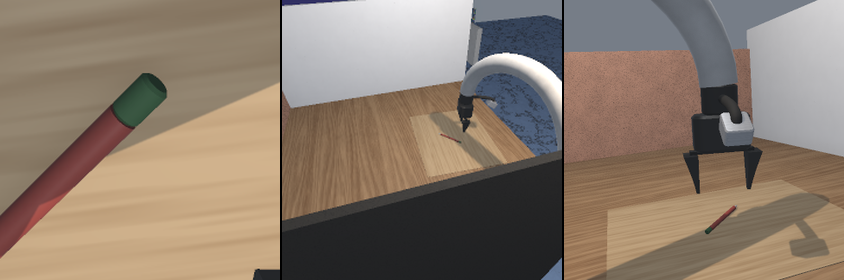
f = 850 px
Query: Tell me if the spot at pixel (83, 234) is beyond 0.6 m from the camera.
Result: no
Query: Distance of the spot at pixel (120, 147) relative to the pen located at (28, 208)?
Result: Approximately 0.029 m.
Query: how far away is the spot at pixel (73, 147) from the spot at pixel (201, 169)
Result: They're about 0.037 m apart.
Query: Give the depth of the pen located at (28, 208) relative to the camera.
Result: It's roughly 0.221 m from the lens.
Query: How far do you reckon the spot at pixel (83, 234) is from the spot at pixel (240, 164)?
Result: Around 0.047 m.
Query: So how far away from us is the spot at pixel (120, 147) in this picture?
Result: Maybe 0.222 m.
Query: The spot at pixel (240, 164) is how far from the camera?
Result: 0.230 m, roughly.
